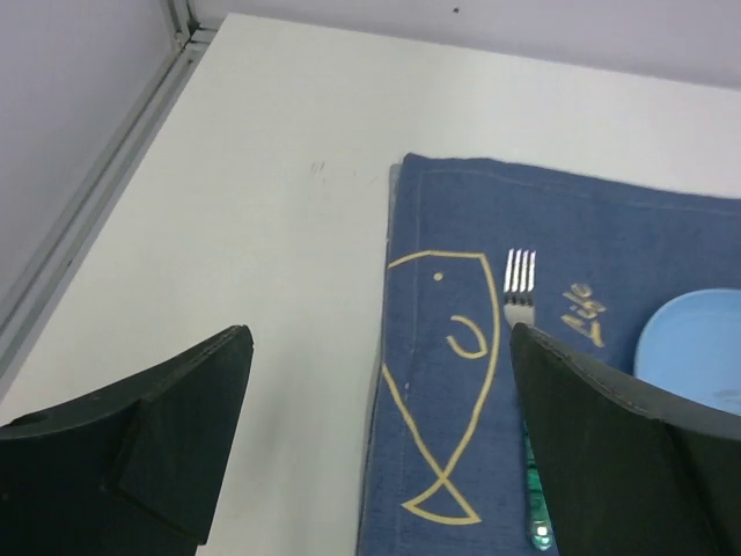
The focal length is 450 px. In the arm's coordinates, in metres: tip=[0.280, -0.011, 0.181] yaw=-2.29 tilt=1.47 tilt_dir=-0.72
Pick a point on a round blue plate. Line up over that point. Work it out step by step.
Round blue plate: pixel (688, 356)
Spot straight below the gripper: (362, 459)
Offset right in the picture ≈ 0.248 m
Offset up in the picture ≈ 0.079 m
Picture right, in the arm's axes = (cos(yaw), sin(yaw)) = (cos(-2.29), sin(-2.29)) = (-0.659, -0.752)
Picture up, in the arm's axes = (-sin(yaw), cos(yaw)) = (0.752, -0.659)
Move = offset right * picture right + offset up * picture up = 0.248 * (-0.659, -0.752) + 0.079 * (0.752, -0.659) = (-0.104, -0.239) m
Goal = tip + move = (0.280, -0.011) + (-0.104, -0.239) = (0.176, -0.250) m
Length of the move = sqrt((-0.104)^2 + (-0.239)^2) = 0.261 m
Lined up before moving (within 0.02 m)? 0.261 >= 0.02, so no
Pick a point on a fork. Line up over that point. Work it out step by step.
Fork: pixel (521, 260)
Spot straight below the gripper: (362, 459)
Offset right in the picture ≈ 0.130 m
Offset up in the picture ≈ 0.163 m
Picture right, in the arm's axes = (cos(yaw), sin(yaw)) = (cos(-2.29), sin(-2.29)) = (-0.659, -0.752)
Picture up, in the arm's axes = (-sin(yaw), cos(yaw)) = (0.752, -0.659)
Move = offset right * picture right + offset up * picture up = 0.130 * (-0.659, -0.752) + 0.163 * (0.752, -0.659) = (0.037, -0.205) m
Goal = tip + move = (0.280, -0.011) + (0.037, -0.205) = (0.317, -0.216) m
Length of the move = sqrt(0.037^2 + (-0.205)^2) = 0.208 m
Lined up before moving (within 0.02 m)? 0.208 >= 0.02, so no
